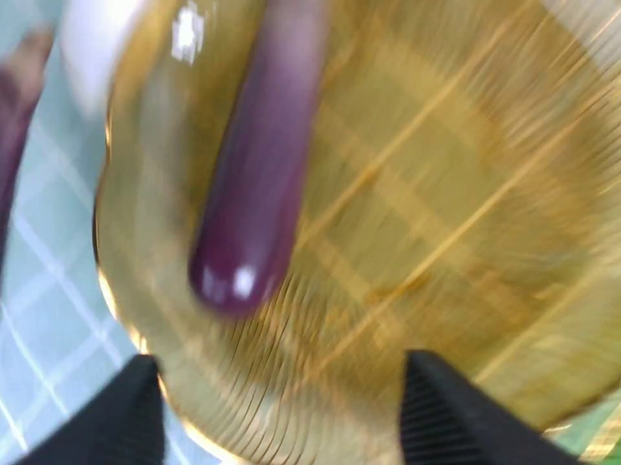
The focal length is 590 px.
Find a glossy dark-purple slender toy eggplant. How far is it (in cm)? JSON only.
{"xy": [240, 254], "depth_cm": 23.7}
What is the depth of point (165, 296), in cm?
26.8
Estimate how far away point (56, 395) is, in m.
0.320
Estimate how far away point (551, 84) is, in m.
0.230
